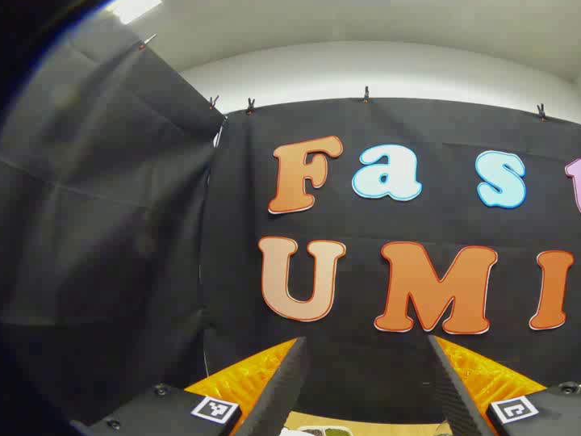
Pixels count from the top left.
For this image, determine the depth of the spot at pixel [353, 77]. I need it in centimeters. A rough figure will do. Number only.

113

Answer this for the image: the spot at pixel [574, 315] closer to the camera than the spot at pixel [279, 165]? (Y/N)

Y.

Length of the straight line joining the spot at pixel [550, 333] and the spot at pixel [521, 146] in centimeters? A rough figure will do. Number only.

78

